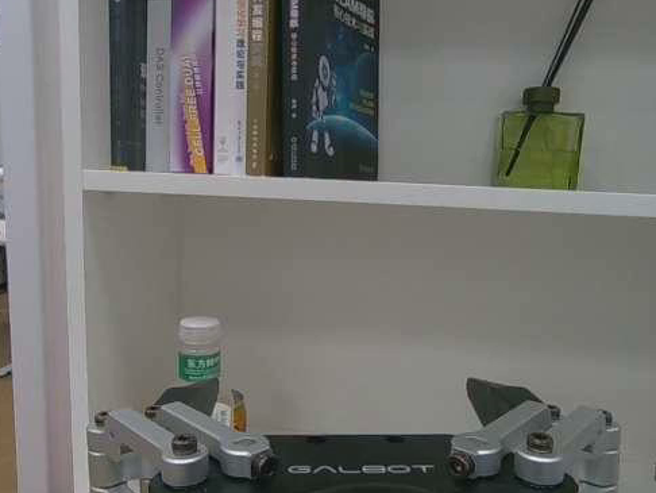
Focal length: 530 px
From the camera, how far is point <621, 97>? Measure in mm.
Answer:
Roughly 619 millimeters.
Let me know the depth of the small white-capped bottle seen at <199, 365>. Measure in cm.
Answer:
Looks like 48.7 centimeters.
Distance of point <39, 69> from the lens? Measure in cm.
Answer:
Roughly 69.0 centimeters from the viewpoint.
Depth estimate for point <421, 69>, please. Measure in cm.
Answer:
Its depth is about 63.3 centimeters.
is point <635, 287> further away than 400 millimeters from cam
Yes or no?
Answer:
Yes
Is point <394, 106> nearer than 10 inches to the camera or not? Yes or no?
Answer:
No
